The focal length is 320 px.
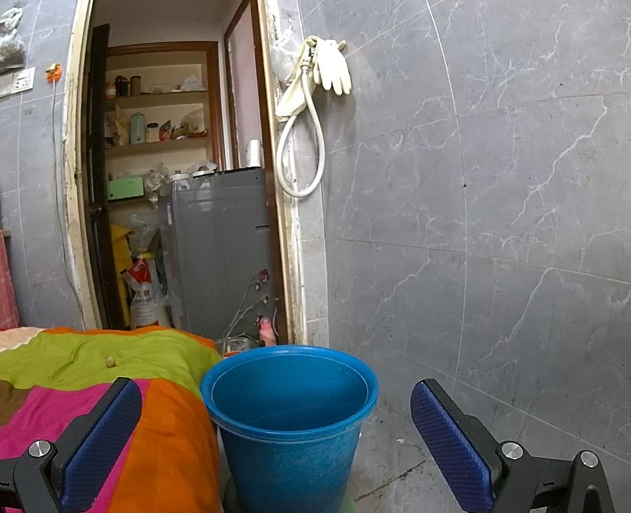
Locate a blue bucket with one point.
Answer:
[290, 434]

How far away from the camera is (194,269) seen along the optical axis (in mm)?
1317

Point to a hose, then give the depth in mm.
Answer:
[322,151], 1010 mm

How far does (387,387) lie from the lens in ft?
3.029

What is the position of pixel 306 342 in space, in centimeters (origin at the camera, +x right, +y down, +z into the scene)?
(-3.1, 32.3, 118.5)

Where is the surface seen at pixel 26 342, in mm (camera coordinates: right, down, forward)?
(-524, 146, 397)

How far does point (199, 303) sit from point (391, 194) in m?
0.941

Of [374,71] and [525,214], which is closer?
[525,214]

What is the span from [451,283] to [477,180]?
0.237m

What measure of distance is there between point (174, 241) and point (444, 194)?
43.62 inches

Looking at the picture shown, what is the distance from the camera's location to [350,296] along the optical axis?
1066mm

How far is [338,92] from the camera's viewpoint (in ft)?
2.762

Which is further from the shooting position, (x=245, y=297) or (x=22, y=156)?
(x=245, y=297)

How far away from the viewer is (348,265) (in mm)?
1061

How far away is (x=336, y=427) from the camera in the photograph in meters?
0.350

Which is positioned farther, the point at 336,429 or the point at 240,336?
the point at 240,336

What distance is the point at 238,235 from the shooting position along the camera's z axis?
1.415m

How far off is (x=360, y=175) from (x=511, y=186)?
0.485m

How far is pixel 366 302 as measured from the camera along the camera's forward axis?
39.17 inches
